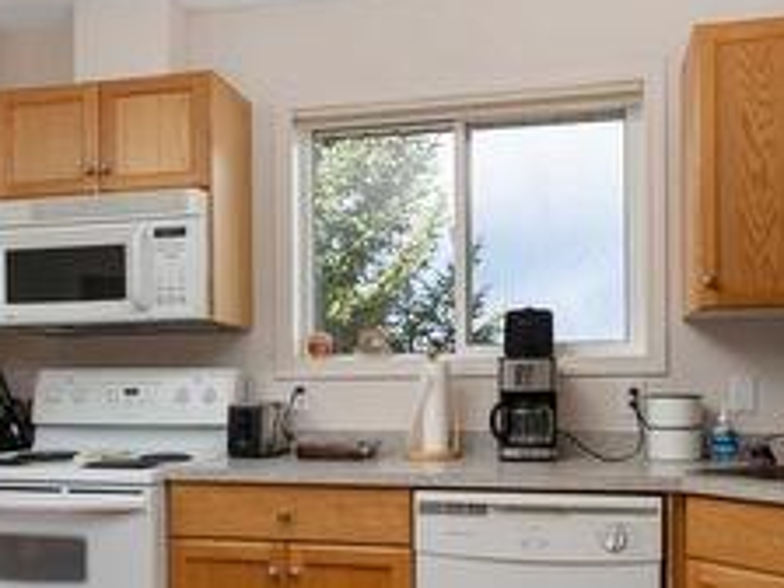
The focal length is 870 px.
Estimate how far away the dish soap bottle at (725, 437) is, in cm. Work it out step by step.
Edge pixels: (725, 406), (725, 462)
Actual size ≈ 16.2 cm
Size in pixels = 462 - 406 = 56 px
Distance from the camera = focal length × actual size / size in pixels = 870 × 16.2 / 56 = 251.7 cm
